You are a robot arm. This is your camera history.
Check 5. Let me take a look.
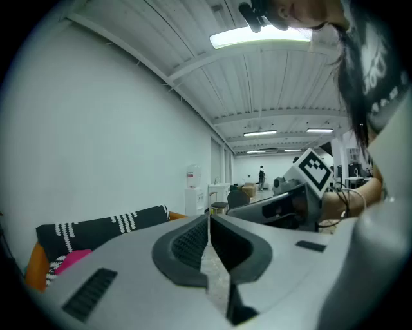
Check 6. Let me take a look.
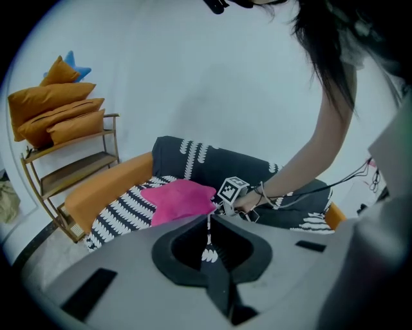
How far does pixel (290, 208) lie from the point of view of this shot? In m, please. 0.56 m
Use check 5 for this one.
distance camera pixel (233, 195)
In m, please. 1.82 m
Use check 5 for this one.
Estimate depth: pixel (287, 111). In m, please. 2.18 m
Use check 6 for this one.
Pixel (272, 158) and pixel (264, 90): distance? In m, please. 0.44 m
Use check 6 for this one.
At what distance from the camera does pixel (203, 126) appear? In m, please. 0.61 m
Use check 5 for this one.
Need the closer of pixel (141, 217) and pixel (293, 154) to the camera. pixel (141, 217)
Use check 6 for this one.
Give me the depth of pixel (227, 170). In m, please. 0.61 m
